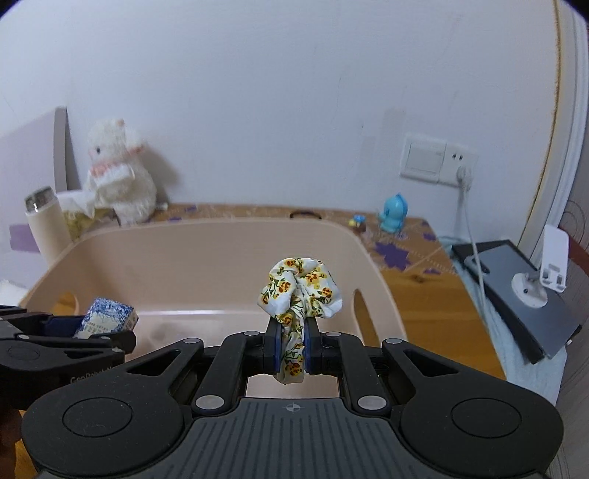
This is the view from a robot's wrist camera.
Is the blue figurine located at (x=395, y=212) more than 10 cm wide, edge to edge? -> nope
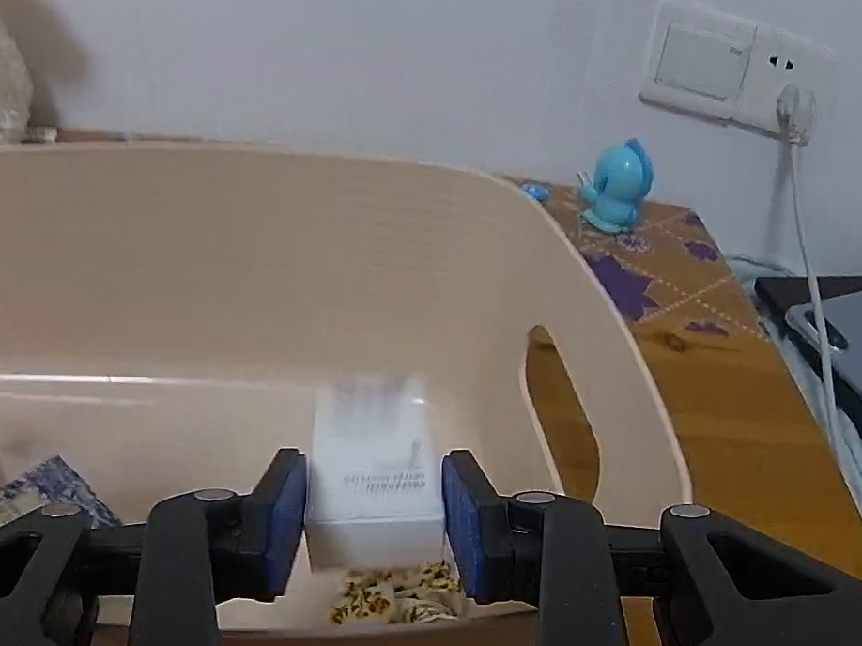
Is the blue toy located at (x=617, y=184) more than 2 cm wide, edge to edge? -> yep
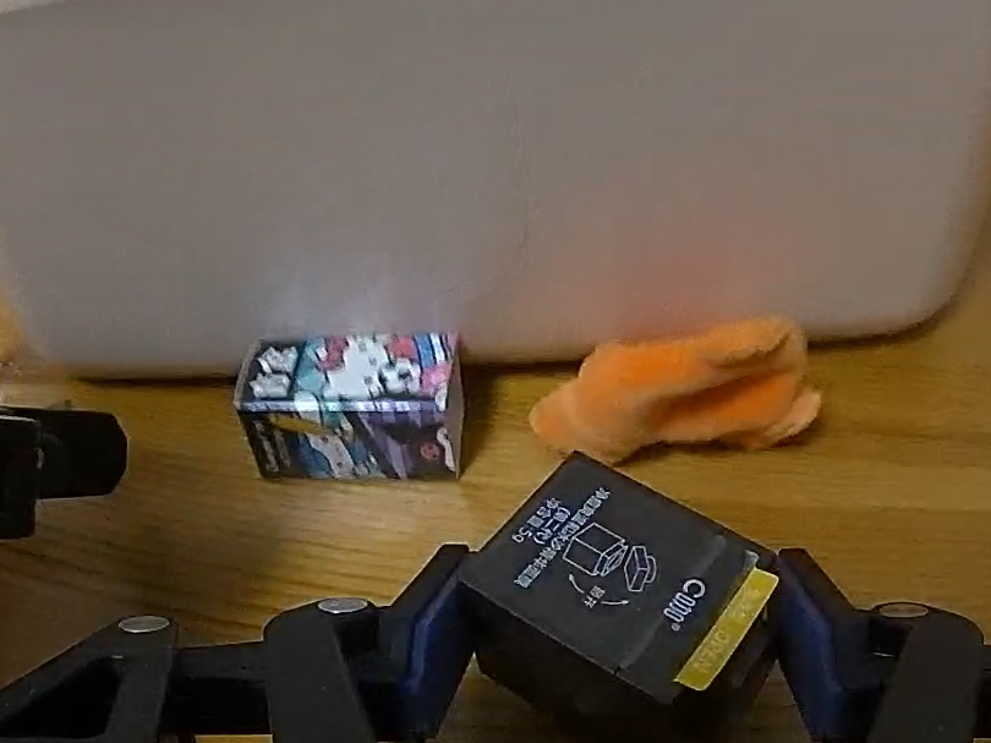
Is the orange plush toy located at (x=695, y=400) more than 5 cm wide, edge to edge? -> nope
